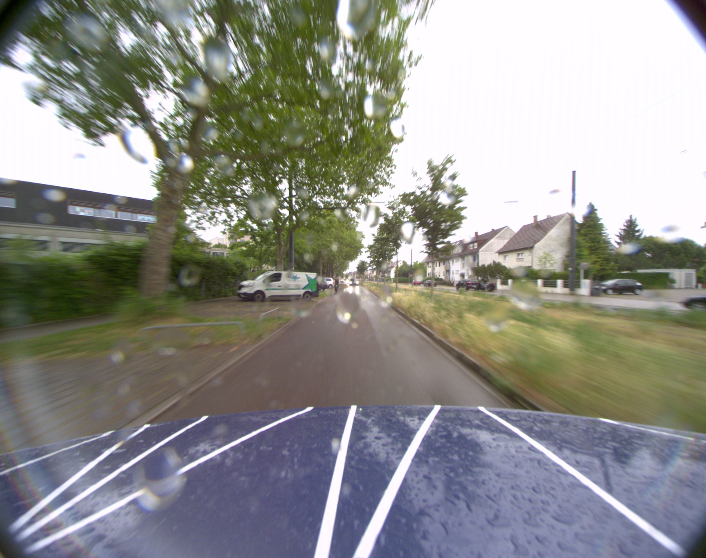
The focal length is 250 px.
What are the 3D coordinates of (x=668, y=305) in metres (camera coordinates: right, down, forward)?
(20.97, 1.56, 16.53)

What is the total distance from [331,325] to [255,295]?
7589mm

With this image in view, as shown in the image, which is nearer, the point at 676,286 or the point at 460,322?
the point at 460,322

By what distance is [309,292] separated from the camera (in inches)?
645

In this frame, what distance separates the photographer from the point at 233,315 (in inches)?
409

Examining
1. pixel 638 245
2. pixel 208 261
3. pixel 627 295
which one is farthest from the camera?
pixel 638 245

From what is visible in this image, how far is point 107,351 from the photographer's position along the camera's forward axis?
5.08m

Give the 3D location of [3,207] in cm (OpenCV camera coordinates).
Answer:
(-3955, -833, 2796)

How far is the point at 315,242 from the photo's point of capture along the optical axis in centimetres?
3988

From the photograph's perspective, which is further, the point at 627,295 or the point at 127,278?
the point at 627,295

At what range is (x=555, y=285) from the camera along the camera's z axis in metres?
25.3

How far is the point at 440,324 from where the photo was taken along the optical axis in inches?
294

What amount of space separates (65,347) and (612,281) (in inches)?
1980

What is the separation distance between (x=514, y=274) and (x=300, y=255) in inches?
1144

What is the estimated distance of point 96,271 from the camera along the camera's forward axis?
29.4ft

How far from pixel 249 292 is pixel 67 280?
7.15m

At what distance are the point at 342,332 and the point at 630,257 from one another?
6695 centimetres

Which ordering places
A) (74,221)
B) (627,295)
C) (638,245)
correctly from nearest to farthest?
(627,295) < (74,221) < (638,245)

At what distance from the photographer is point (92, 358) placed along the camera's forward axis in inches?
186

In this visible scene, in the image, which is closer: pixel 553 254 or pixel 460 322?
pixel 460 322

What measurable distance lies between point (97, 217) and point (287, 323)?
131 ft

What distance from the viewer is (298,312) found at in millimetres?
12223

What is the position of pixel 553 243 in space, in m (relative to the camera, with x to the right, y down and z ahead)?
(27.60, -5.22, 34.31)
